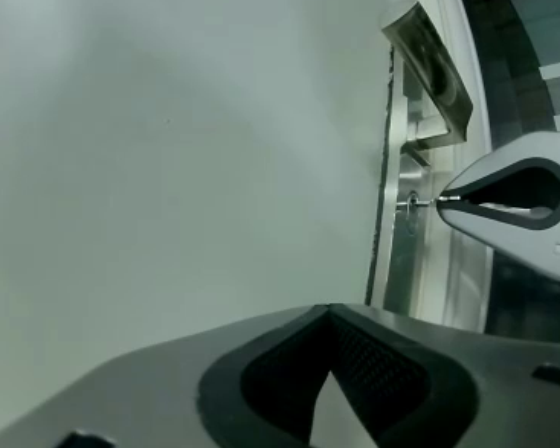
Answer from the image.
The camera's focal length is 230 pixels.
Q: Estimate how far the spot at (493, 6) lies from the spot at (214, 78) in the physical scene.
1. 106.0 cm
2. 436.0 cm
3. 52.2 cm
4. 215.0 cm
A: 1
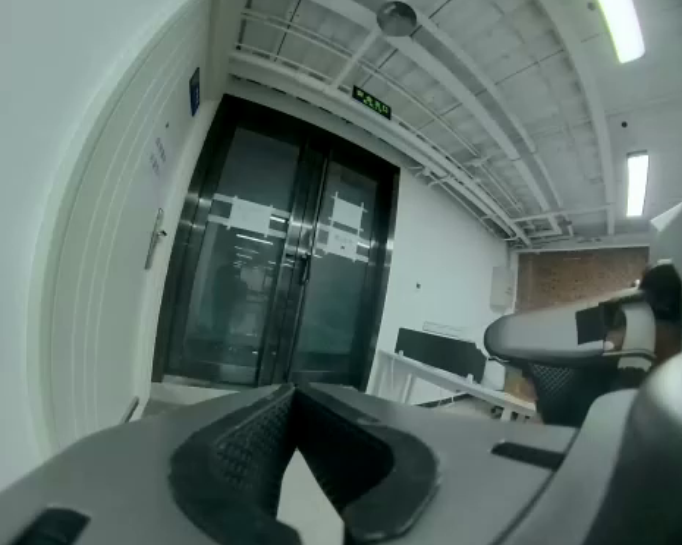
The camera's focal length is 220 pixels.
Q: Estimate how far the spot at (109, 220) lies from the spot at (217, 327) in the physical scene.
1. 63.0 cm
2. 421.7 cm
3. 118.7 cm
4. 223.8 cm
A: 3
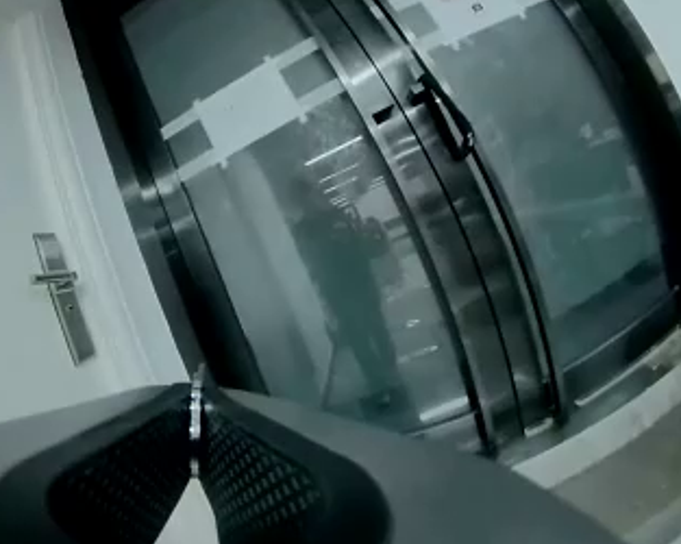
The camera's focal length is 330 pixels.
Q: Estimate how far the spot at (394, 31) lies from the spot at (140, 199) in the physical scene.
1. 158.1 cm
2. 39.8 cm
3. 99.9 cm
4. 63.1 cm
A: 3
